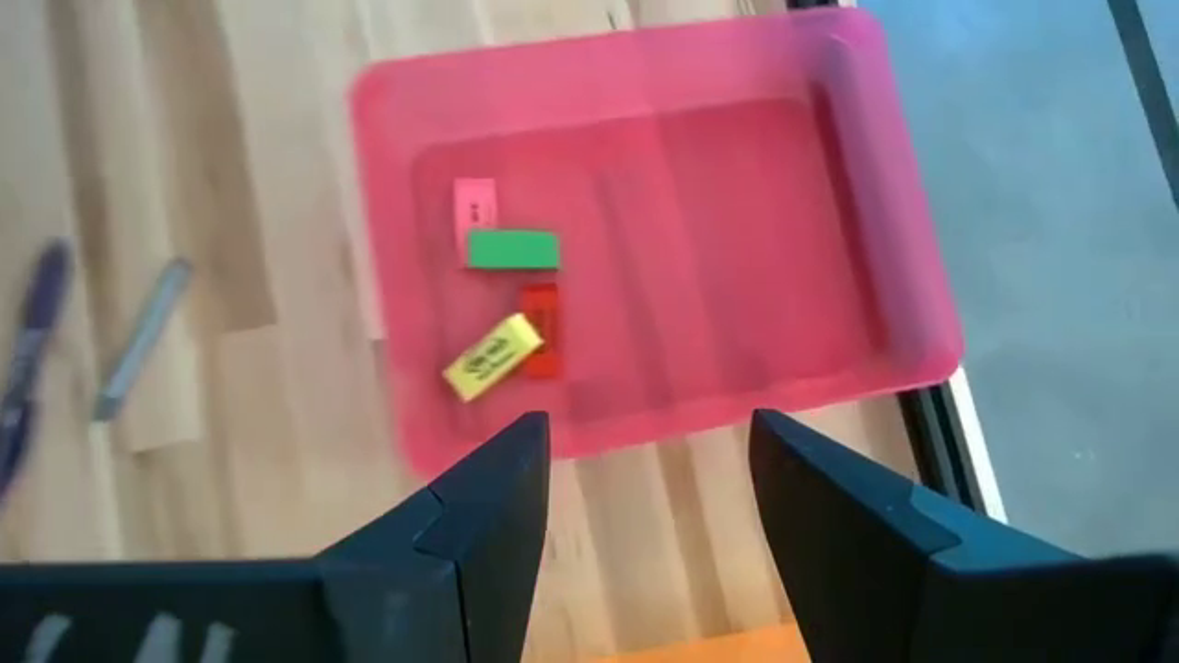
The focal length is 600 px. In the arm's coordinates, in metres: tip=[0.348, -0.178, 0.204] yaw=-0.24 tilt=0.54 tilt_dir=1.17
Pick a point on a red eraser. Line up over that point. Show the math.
Red eraser: at (538, 295)
Going straight down, the gripper lands at: (583, 436)
Offset right in the picture: about -0.024 m
Offset up in the picture: about 0.074 m
Picture right, in the arm's axes = (cos(yaw), sin(yaw)) = (cos(-0.24), sin(-0.24)) = (0.971, -0.238)
Picture up, in the arm's axes = (-sin(yaw), cos(yaw)) = (0.238, 0.971)
Move = offset right * picture right + offset up * picture up = -0.024 * (0.971, -0.238) + 0.074 * (0.238, 0.971) = (-0.006, 0.078) m
Goal = tip + move = (0.348, -0.178) + (-0.006, 0.078) = (0.342, -0.100) m
Distance to move = sqrt((-0.006)^2 + 0.078^2) = 0.078 m
Lined up to begin with (within 0.02 m)? 0.078 >= 0.02, so no
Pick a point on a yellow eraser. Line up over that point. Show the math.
Yellow eraser: at (489, 360)
Going straight down, the gripper lands at: (583, 436)
Offset right in the picture: about -0.050 m
Offset up in the picture: about 0.039 m
Picture right, in the arm's axes = (cos(yaw), sin(yaw)) = (cos(-0.24), sin(-0.24)) = (0.971, -0.238)
Picture up, in the arm's axes = (-sin(yaw), cos(yaw)) = (0.238, 0.971)
Move = offset right * picture right + offset up * picture up = -0.050 * (0.971, -0.238) + 0.039 * (0.238, 0.971) = (-0.039, 0.050) m
Goal = tip + move = (0.348, -0.178) + (-0.039, 0.050) = (0.309, -0.128) m
Distance to move = sqrt((-0.039)^2 + 0.050^2) = 0.063 m
Lined up to begin with (within 0.02 m)? 0.063 >= 0.02, so no
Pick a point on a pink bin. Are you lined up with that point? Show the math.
Pink bin: at (697, 146)
Going straight down, the gripper lands at: (583, 436)
Offset right in the picture: about 0.065 m
Offset up in the picture: about 0.165 m
Picture right, in the arm's axes = (cos(yaw), sin(yaw)) = (cos(-0.24), sin(-0.24)) = (0.971, -0.238)
Picture up, in the arm's axes = (-sin(yaw), cos(yaw)) = (0.238, 0.971)
Move = offset right * picture right + offset up * picture up = 0.065 * (0.971, -0.238) + 0.165 * (0.238, 0.971) = (0.102, 0.145) m
Goal = tip + move = (0.348, -0.178) + (0.102, 0.145) = (0.450, -0.033) m
Distance to move = sqrt(0.102^2 + 0.145^2) = 0.177 m
Lined up (within 0.02 m)? 0.177 >= 0.02, so no
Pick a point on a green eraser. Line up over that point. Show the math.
Green eraser: at (501, 249)
Going straight down, the gripper lands at: (583, 436)
Offset right in the picture: about -0.044 m
Offset up in the picture: about 0.096 m
Picture right, in the arm's axes = (cos(yaw), sin(yaw)) = (cos(-0.24), sin(-0.24)) = (0.971, -0.238)
Picture up, in the arm's axes = (-sin(yaw), cos(yaw)) = (0.238, 0.971)
Move = offset right * picture right + offset up * picture up = -0.044 * (0.971, -0.238) + 0.096 * (0.238, 0.971) = (-0.020, 0.104) m
Goal = tip + move = (0.348, -0.178) + (-0.020, 0.104) = (0.328, -0.074) m
Distance to move = sqrt((-0.020)^2 + 0.104^2) = 0.106 m
Lined up to begin with (within 0.02 m)? 0.106 >= 0.02, so no
